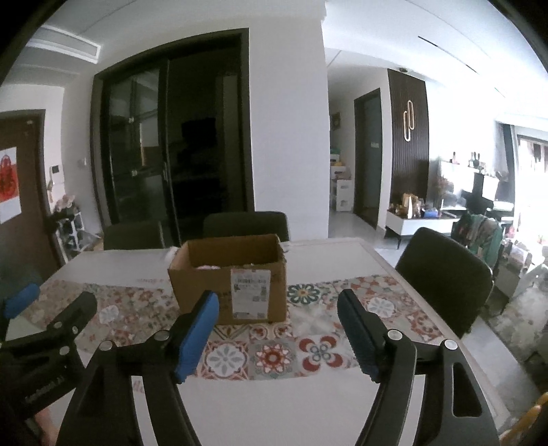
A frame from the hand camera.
For my lab report, what is the width of the box label?
7.5cm
What's the distance from my viewpoint to the cardboard box at pixel (257,254)?
53.0cm
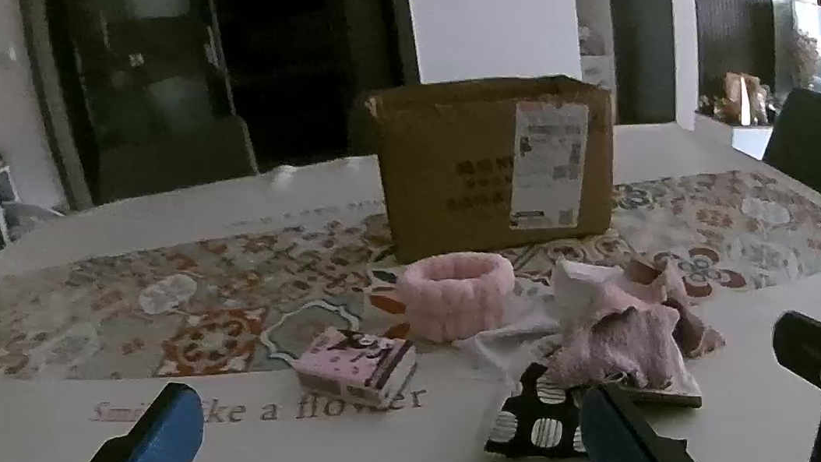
What's the distance from my viewpoint to the cardboard box at pixel (489,164)?
43.6cm
